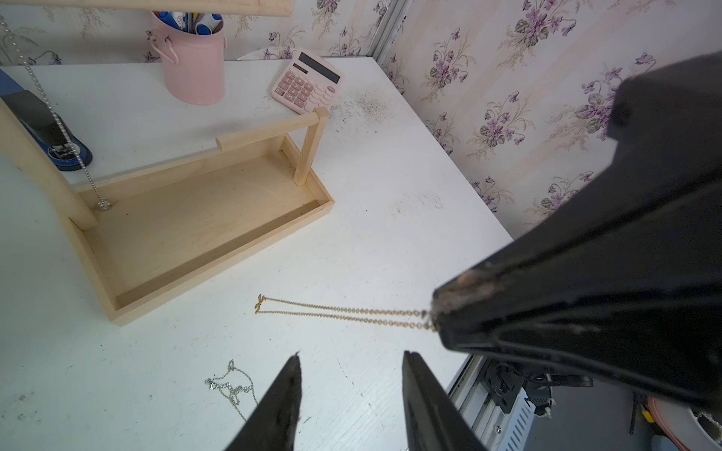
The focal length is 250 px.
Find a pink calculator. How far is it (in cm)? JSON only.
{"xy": [307, 88], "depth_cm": 54.9}
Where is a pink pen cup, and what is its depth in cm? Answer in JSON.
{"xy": [191, 53], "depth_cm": 37.0}
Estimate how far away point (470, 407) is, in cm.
40.7
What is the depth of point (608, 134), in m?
0.091
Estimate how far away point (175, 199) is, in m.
0.355
